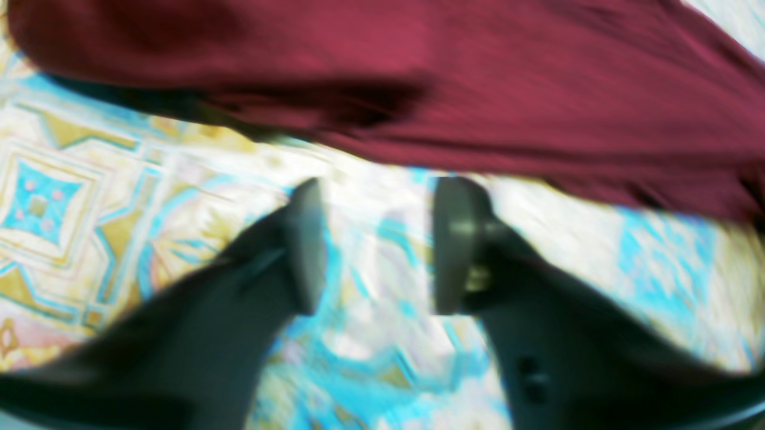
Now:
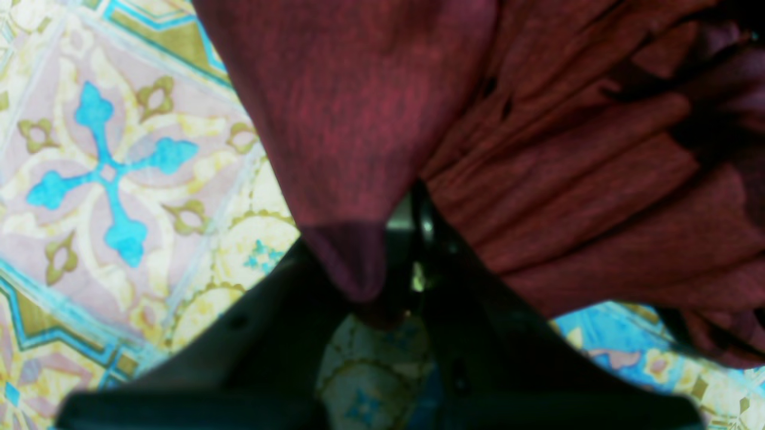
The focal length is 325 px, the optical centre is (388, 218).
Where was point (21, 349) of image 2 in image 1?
out of view
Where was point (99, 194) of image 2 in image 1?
out of view
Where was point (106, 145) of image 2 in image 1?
out of view
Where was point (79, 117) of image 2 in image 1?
out of view
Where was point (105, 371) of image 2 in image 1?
out of view
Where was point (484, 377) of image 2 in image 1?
on the gripper
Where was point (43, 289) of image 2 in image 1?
out of view
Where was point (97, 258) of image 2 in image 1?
out of view
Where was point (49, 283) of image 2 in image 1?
out of view
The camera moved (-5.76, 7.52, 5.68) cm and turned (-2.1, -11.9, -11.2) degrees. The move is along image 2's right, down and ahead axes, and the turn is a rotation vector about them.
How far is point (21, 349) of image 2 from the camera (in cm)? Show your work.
In image 1: out of view, so can't triangulate
Depth by eye ≈ 9.9 cm
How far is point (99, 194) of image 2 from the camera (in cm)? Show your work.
In image 1: out of view, so can't triangulate
Depth by eye ≈ 10.2 cm
